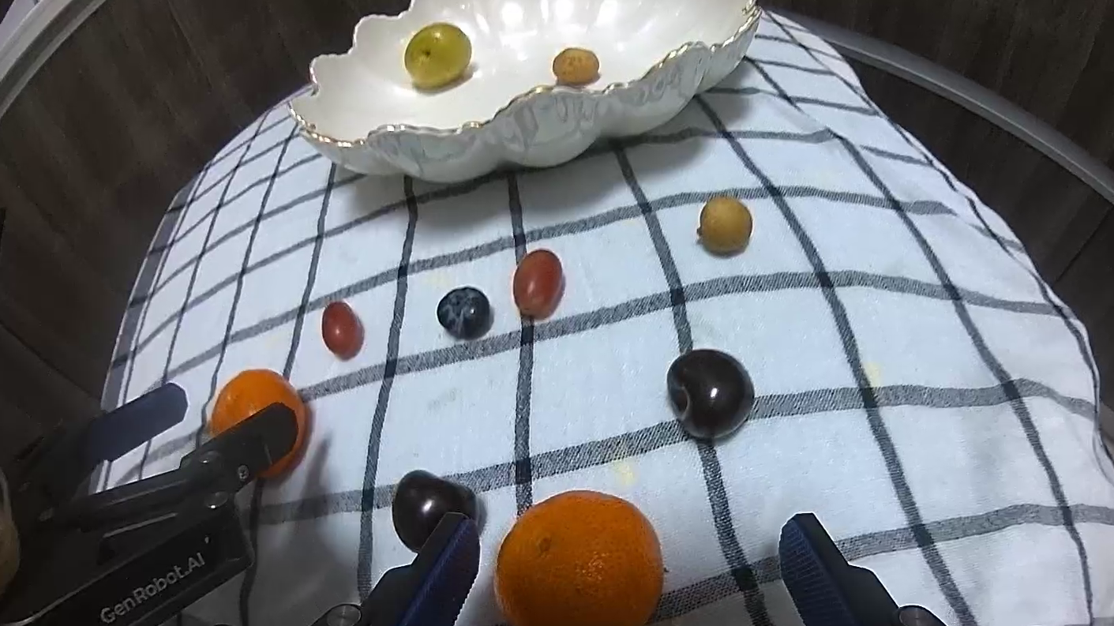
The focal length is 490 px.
1. For an arm entering from the left edge of the camera's view, which of the small tan fruit located at x=725, y=230 or the green round fruit located at x=435, y=59 is first in line? Return JSON.
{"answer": "the green round fruit"}
2. Which way would a fan aimed from the dark cherry located at x=707, y=384 at the green round fruit located at x=435, y=59 push the air, right or left as seen by the camera? Return JSON.
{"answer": "left"}
3. Using the usual image convention with the origin at the top-left corner, which has a smaller row index: the small tan fruit located at x=725, y=230 or the dark cherry located at x=707, y=384? Return JSON.
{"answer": "the small tan fruit"}
